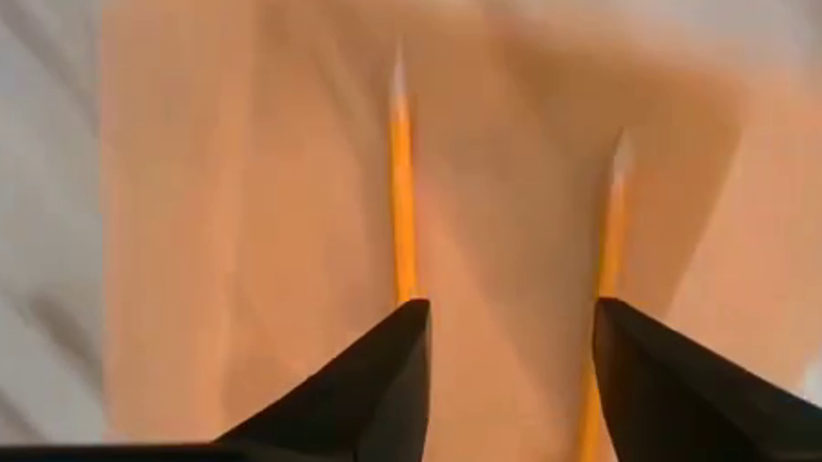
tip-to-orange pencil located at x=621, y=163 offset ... 4.3 cm to the right; 0.4 cm up; 9.9 cm forward
